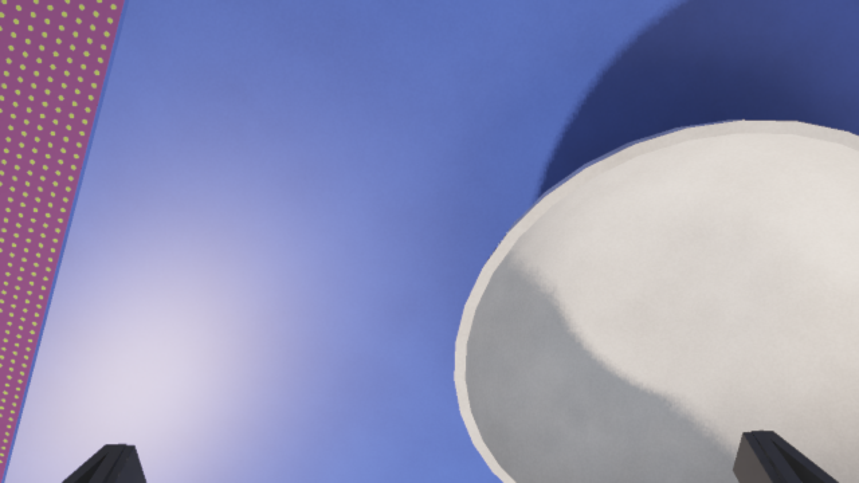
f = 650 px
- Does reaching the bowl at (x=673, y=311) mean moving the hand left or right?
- right
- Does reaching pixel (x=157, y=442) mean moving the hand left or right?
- left
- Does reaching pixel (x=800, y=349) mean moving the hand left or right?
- right
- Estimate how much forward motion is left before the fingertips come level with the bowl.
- 9 centimetres
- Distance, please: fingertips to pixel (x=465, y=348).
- 6 centimetres
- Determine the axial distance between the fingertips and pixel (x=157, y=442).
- 10 centimetres
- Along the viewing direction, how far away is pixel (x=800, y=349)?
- 21 centimetres
